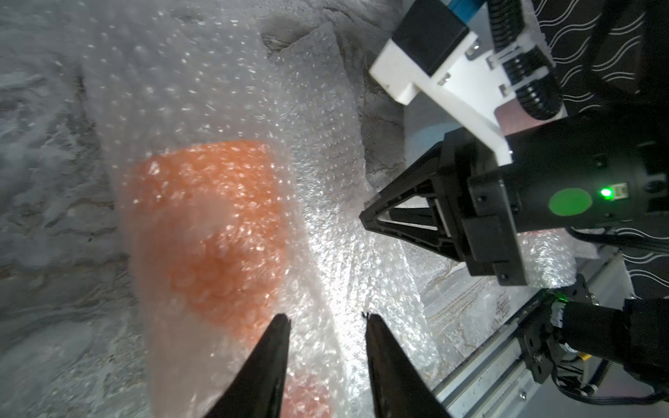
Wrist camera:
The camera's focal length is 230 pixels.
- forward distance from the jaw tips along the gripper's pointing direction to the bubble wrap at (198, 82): 15.9 centimetres
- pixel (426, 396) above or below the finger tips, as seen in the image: below
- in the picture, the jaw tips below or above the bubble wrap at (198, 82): below
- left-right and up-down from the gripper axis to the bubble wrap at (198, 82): 11.3 centimetres to the left and 8.2 centimetres up
